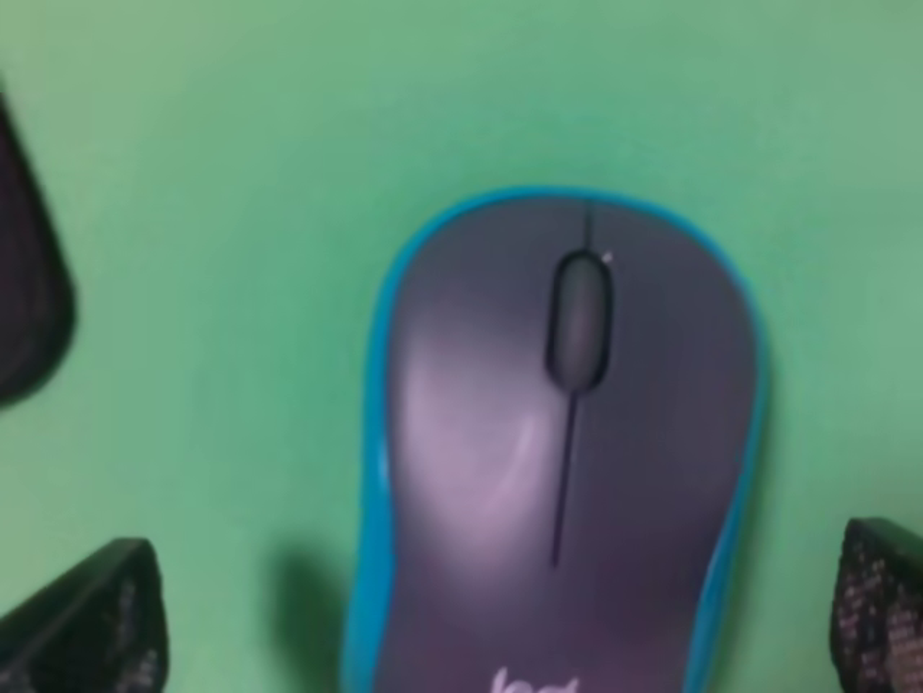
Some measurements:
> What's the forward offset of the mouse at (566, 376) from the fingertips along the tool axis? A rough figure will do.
0.01 m.
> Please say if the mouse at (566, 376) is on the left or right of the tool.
Right.
